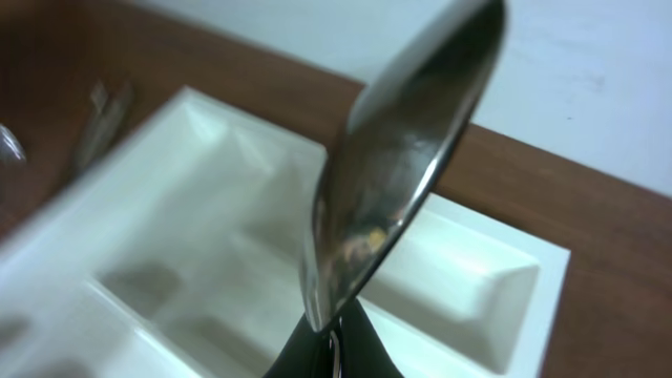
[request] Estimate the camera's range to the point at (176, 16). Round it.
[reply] about 60 cm
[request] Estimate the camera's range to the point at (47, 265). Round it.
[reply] about 33 cm
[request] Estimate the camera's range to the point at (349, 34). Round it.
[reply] about 42 cm
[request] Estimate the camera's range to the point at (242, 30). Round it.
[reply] about 54 cm
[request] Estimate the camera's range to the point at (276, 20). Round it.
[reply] about 48 cm
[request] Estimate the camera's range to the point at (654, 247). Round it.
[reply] about 32 cm
